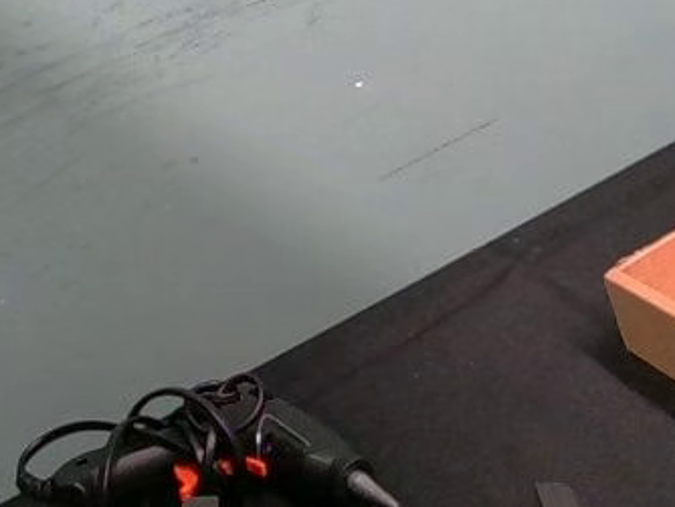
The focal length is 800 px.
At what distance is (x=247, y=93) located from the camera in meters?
0.64

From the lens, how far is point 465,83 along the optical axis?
2.268 feet

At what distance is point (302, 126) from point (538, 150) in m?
0.23

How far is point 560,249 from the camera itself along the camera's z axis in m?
0.41

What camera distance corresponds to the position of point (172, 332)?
2.249 feet

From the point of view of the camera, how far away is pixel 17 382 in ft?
2.16

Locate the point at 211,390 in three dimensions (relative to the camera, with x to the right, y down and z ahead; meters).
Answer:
(-0.053, 0.058, 0.343)

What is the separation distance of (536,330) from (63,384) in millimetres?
447

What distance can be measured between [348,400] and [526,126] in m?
0.43

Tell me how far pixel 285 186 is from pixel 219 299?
11.3 cm

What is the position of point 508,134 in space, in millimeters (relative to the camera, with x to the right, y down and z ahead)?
(156, -109, 722)

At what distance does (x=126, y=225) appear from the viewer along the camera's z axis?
2.108 feet

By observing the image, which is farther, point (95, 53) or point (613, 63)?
point (613, 63)

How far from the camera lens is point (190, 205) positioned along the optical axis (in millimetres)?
653

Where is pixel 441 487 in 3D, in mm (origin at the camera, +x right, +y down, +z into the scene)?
(39, 88, 305)

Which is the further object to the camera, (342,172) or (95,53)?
(342,172)

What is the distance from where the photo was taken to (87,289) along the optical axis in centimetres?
65.0

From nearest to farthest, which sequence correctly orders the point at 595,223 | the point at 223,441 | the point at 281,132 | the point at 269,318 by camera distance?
the point at 223,441
the point at 595,223
the point at 281,132
the point at 269,318

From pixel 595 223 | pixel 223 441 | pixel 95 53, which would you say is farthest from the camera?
pixel 95 53

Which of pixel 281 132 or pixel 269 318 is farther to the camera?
pixel 269 318

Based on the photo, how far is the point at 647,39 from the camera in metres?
0.73

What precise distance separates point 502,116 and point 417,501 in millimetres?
479

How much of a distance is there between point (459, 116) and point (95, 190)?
316 millimetres
